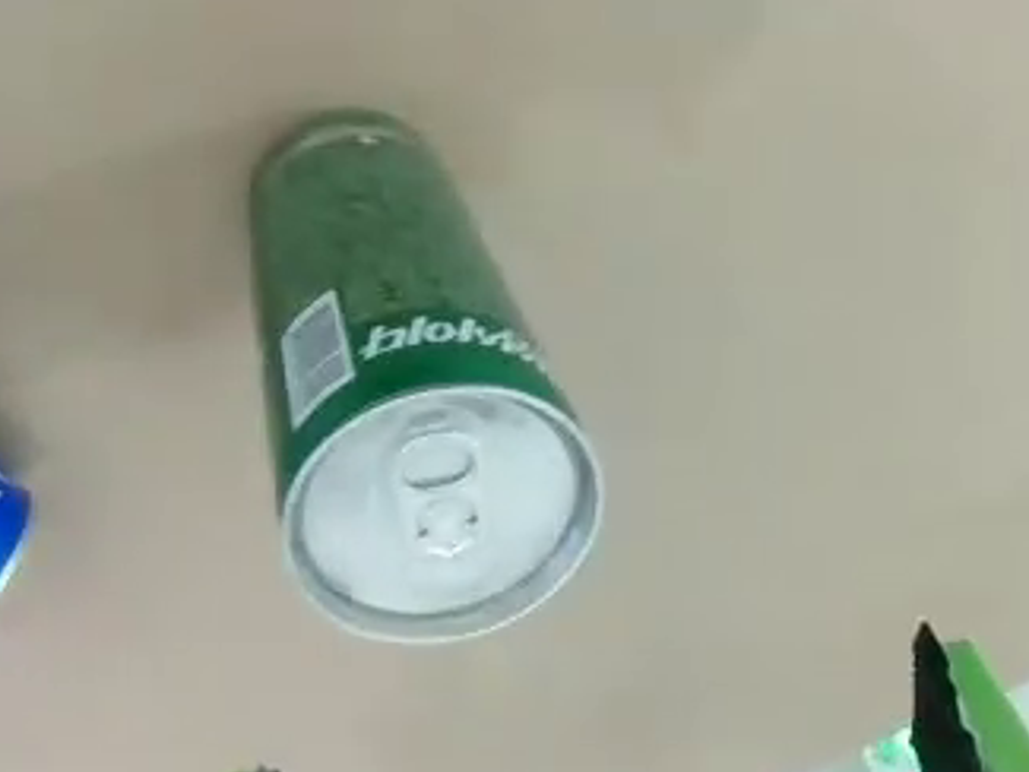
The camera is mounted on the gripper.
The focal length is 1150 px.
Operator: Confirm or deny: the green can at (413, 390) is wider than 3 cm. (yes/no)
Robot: Yes.
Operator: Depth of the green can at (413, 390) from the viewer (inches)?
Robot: 7 in.
